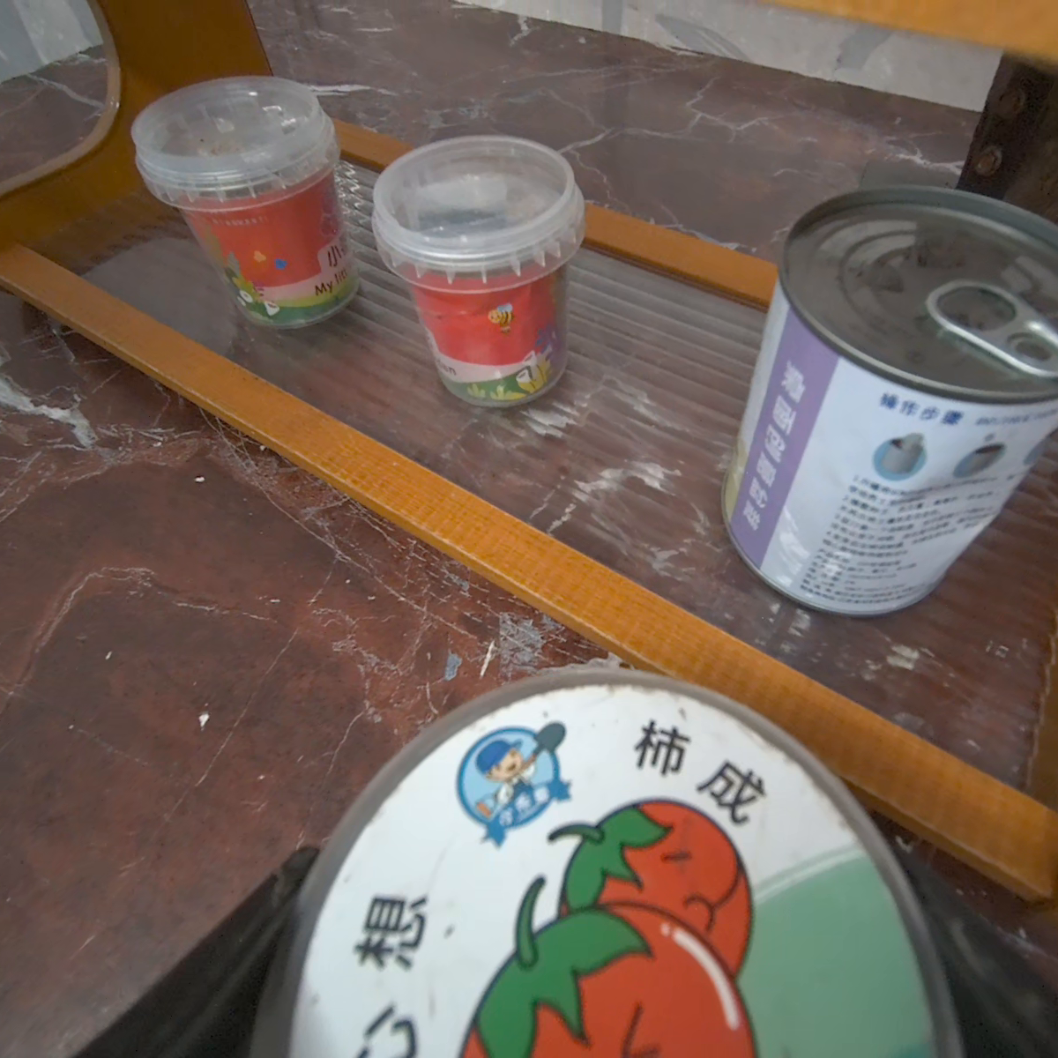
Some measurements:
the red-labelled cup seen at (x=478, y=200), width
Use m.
0.054 metres
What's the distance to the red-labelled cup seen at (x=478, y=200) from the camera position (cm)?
20.2 centimetres
